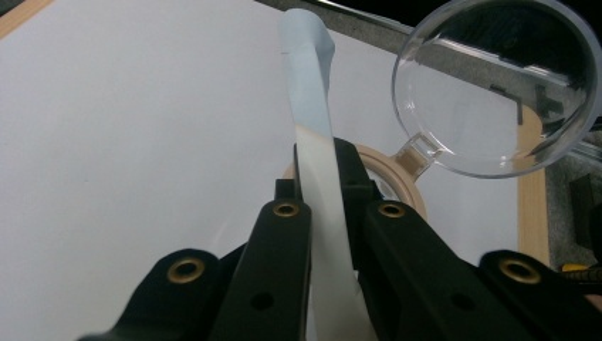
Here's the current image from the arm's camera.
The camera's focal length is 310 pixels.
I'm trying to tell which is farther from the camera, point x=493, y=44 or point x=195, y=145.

The more distant is point x=195, y=145.

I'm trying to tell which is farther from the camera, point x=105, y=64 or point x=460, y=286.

The more distant is point x=105, y=64.

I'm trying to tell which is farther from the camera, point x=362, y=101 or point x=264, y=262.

The more distant is point x=362, y=101.

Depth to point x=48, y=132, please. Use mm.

I'd estimate 248 millimeters.

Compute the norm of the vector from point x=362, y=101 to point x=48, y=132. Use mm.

It comes to 280 millimeters.

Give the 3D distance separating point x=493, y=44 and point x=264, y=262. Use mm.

roughly 138 millimeters

